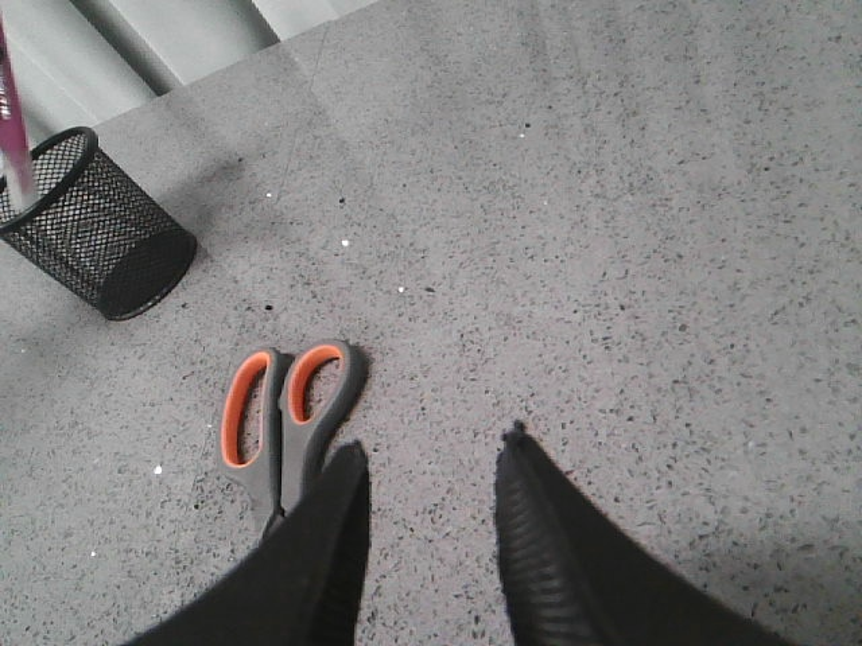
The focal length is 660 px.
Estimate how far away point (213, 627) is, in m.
0.06
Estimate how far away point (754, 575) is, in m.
0.20
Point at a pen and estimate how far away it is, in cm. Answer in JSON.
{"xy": [12, 121], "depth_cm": 38.1}
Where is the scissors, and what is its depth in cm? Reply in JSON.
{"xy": [282, 419], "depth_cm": 32.0}
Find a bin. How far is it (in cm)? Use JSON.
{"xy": [94, 224], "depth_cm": 40.8}
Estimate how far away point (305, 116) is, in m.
0.51
